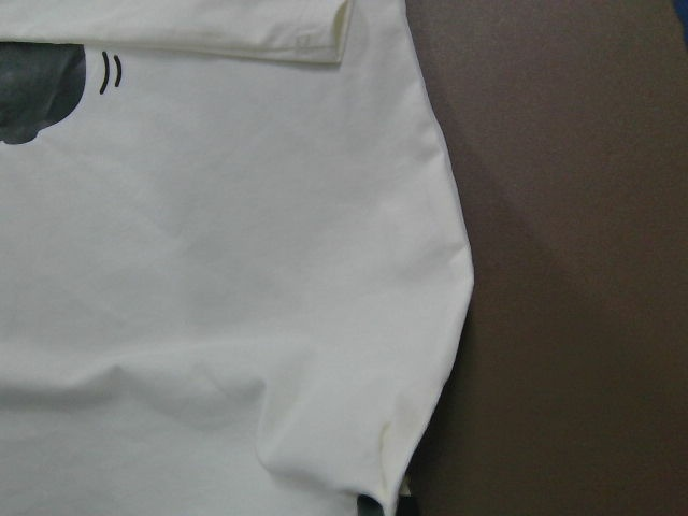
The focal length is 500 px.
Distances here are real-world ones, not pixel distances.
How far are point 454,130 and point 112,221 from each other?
0.184m

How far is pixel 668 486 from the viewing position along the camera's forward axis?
8.11 inches

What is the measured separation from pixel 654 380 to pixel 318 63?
0.674 feet

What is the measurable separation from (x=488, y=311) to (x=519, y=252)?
0.097 ft

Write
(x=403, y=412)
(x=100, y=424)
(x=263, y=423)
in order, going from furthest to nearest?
(x=100, y=424) → (x=263, y=423) → (x=403, y=412)

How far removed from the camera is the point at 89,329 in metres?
0.268

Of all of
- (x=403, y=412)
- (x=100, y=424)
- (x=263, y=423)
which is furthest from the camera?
(x=100, y=424)

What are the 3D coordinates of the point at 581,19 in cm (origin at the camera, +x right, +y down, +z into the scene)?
(10.1, -10.2, 21.3)

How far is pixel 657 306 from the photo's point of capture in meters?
0.207

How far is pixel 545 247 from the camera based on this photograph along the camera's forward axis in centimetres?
21.7

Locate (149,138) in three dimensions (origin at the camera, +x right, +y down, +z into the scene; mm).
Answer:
(-103, -63, 263)

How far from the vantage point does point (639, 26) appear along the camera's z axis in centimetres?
20.8

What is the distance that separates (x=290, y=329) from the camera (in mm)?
243

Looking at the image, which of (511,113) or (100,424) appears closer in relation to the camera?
(511,113)

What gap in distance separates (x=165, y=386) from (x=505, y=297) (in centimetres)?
17.1

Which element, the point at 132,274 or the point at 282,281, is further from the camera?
the point at 132,274

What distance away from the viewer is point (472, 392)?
0.225 m

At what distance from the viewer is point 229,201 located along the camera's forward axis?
25.2 cm

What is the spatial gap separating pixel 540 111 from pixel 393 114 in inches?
2.53

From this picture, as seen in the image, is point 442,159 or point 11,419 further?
point 11,419

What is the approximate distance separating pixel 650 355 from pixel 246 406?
0.181 meters

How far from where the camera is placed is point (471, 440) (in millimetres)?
225

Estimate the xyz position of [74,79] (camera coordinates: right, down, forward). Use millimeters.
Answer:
(-149, -97, 272)
